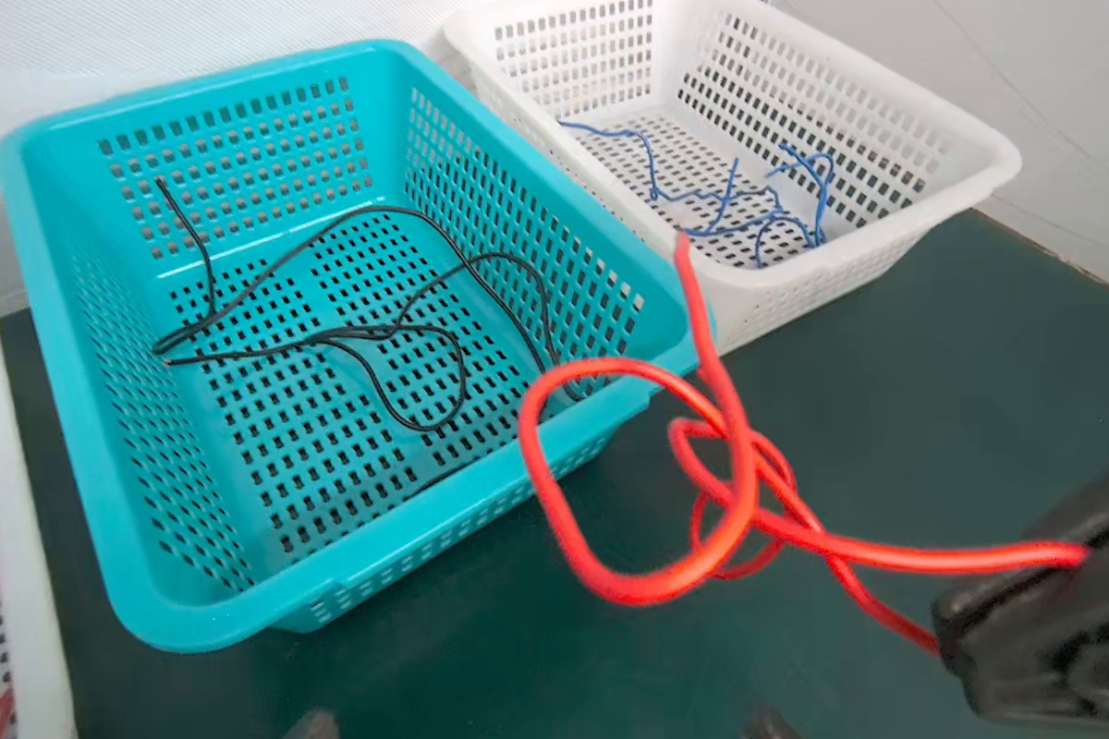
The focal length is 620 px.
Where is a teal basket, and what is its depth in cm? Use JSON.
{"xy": [265, 498], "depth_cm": 34.3}
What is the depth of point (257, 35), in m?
0.424
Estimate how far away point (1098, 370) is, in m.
0.423
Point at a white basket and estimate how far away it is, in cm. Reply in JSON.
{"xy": [672, 59], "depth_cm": 58.4}
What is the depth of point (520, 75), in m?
0.506
